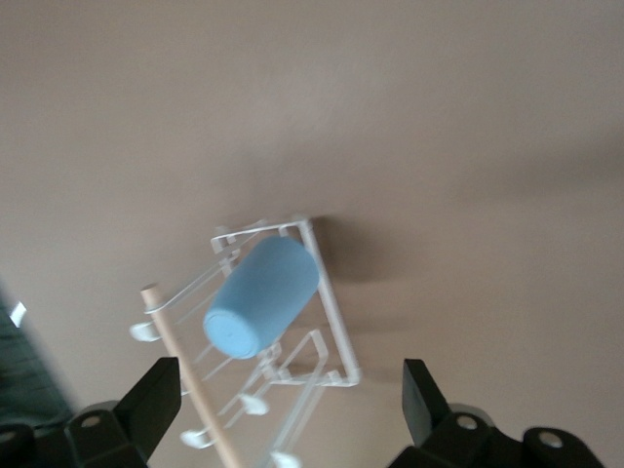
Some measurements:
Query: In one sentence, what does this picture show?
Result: A light-blue cup-like object rests on a white wire rack with a pale rod along one side, set against a plain beige surface, with dark gripper fingers at the bottom of the view.
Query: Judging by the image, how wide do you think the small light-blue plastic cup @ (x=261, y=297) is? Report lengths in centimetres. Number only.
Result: 6.9
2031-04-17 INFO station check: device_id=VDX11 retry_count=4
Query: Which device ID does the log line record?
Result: VDX11
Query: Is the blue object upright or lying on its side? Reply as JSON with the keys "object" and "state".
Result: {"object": "blue object", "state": "lying on its side"}
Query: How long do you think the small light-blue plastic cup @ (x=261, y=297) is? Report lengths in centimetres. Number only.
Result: 12.5
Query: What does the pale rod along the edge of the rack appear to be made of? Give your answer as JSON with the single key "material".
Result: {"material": "wood"}
